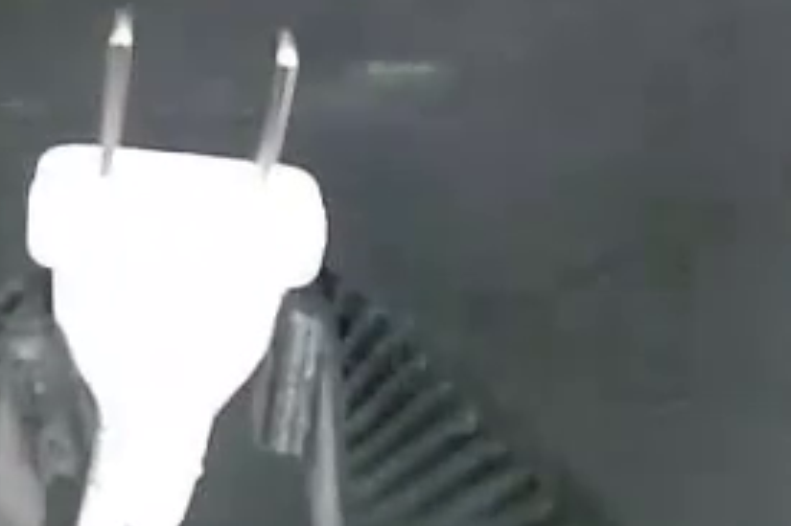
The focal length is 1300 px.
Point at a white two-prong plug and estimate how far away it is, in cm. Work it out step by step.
Pixel: (176, 251)
Endpoints: (56, 301), (322, 256)
Span in the image = sqrt((322 - 56)**2 + (301 - 256)**2) = 270 px
Actual span ~ 2.5 cm
Depth = focal length * actual span / span in the image = 1300 * 2.5 / 270 = 12.0 cm
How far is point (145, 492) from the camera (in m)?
0.123
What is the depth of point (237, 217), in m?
0.120
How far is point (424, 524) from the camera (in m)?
0.095
